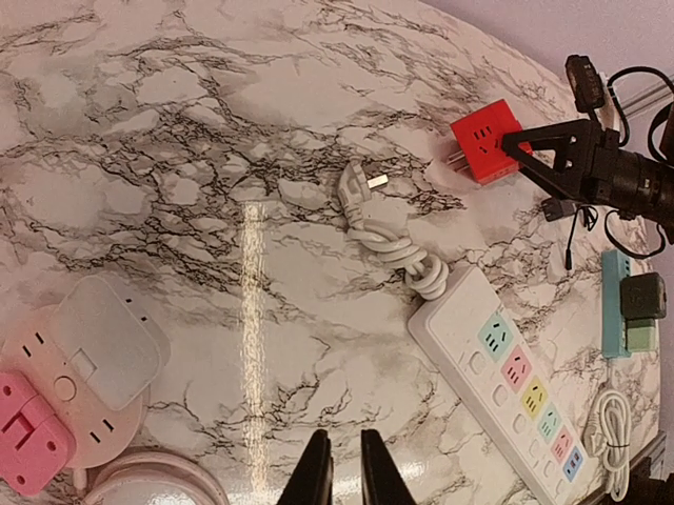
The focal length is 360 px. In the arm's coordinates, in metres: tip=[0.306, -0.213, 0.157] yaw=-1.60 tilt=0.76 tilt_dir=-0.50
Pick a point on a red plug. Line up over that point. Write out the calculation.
Red plug: pixel (484, 141)
Where the gripper would land: (260, 385)
Error right in the picture ~ 0.193 m
Error up in the picture ~ 0.210 m
Picture right, in the arm's axes = (cos(yaw), sin(yaw)) = (cos(-1.60), sin(-1.60)) = (-0.029, -1.000)
Picture up, in the arm's axes = (-sin(yaw), cos(yaw)) = (1.000, -0.029)
Move = error right * picture right + error up * picture up = 0.193 * (-0.029, -1.000) + 0.210 * (1.000, -0.029) = (0.204, -0.199) m
Target = tip + move = (0.306, -0.213) + (0.204, -0.199) = (0.510, -0.412) m
Length of the move = sqrt(0.204**2 + (-0.199)**2) = 0.285 m
Lined up to begin with (within 0.02 m)? 0.285 >= 0.02, so no
